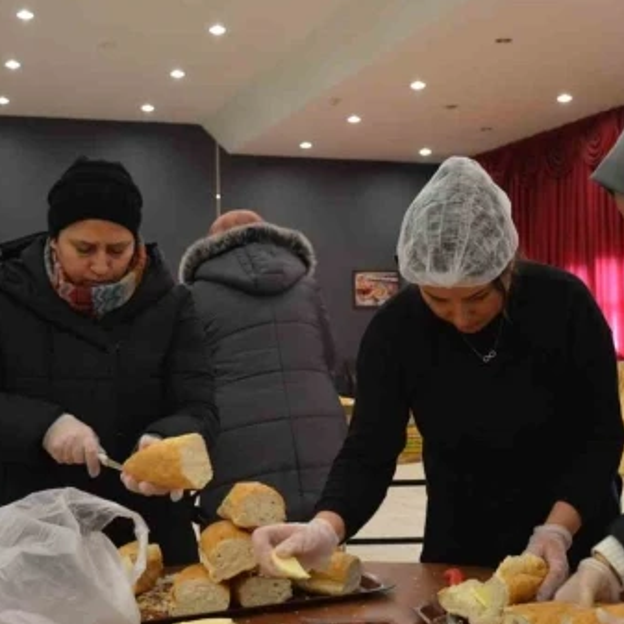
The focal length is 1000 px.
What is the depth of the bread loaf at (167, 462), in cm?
207.2
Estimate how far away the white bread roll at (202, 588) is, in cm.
195.2
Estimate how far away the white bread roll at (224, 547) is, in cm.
198.4
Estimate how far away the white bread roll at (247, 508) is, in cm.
209.8
